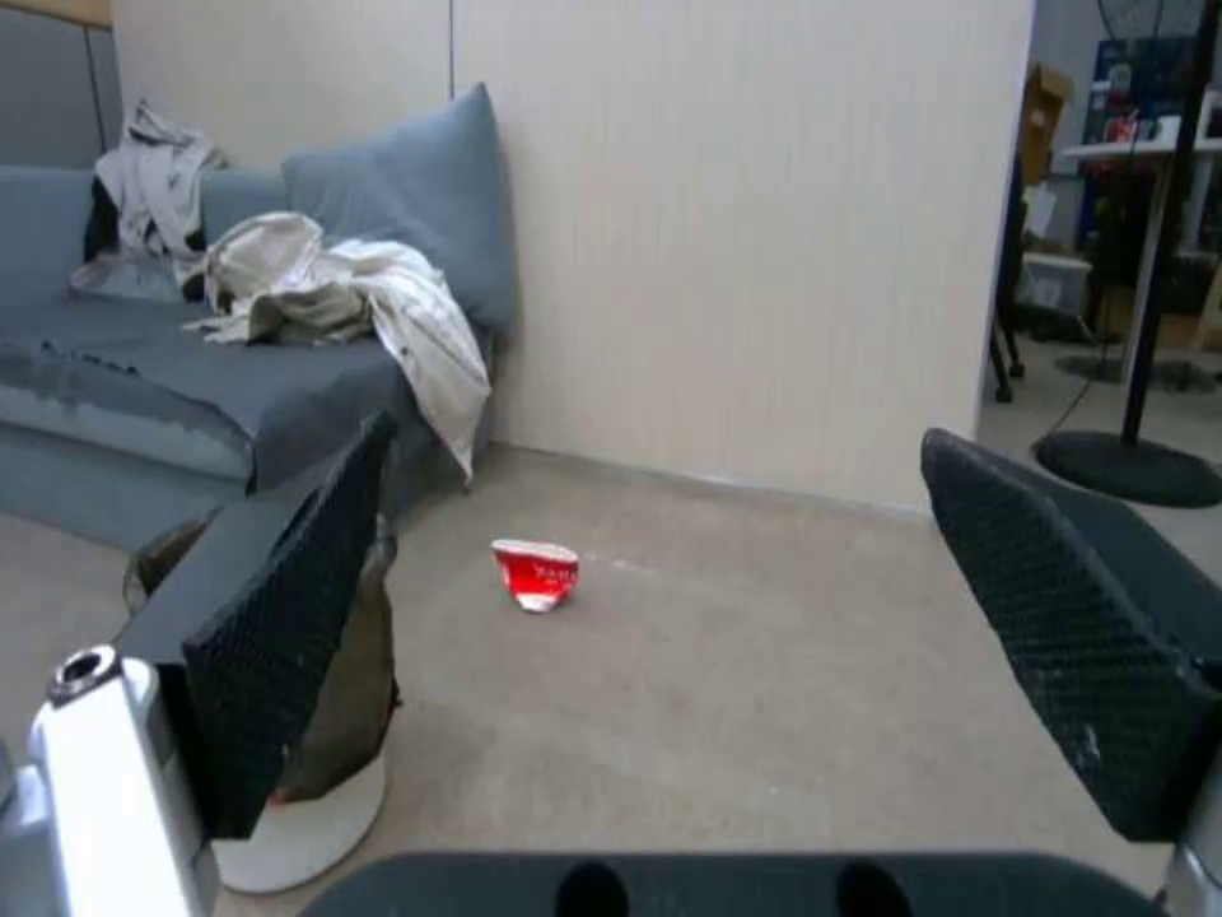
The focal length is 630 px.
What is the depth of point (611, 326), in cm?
157.0
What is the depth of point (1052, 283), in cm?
320.7
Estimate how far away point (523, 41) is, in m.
1.499
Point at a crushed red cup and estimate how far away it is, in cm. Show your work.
Pixel: (536, 575)
Endpoints: (502, 576), (578, 576)
Apparent span = 578 − 502 = 76 px
Actual span ≈ 13.3 cm
Depth = focal length × actual span ÷ apparent span = 630 × 13.3 ÷ 76 = 110.2 cm
